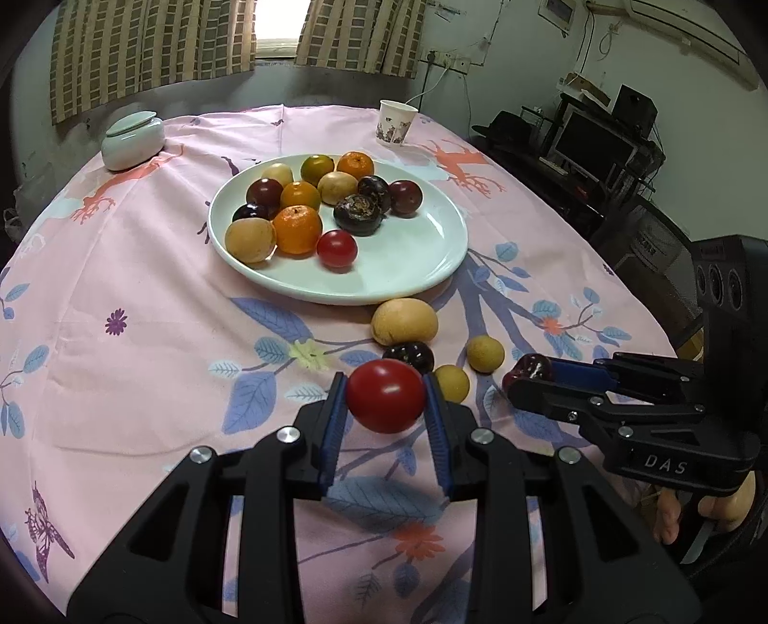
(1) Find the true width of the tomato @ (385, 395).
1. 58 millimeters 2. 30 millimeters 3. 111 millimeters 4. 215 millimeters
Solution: 2. 30 millimeters
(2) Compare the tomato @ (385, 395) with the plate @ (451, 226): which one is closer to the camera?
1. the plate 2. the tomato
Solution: 2. the tomato
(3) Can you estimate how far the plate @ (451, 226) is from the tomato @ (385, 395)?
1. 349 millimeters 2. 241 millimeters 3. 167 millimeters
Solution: 2. 241 millimeters
